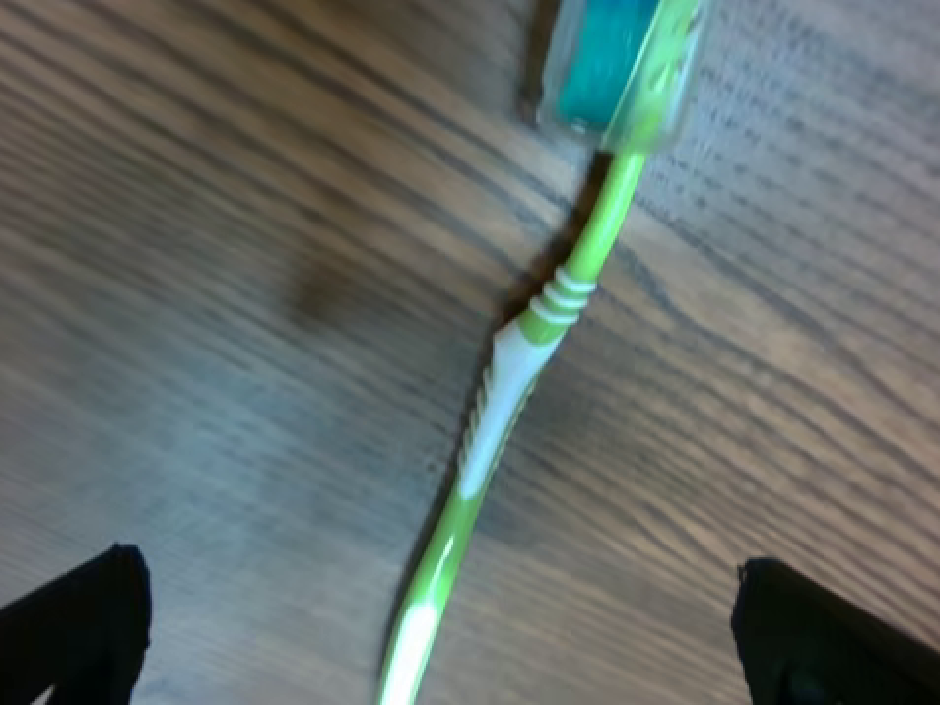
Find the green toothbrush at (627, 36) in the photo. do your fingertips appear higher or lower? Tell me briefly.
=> The fingertips are lower in the photo.
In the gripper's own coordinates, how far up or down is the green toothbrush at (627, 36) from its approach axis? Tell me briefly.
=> It's 7.3 cm up.
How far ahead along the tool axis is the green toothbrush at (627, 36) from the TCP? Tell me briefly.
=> Around 3.9 cm to go.
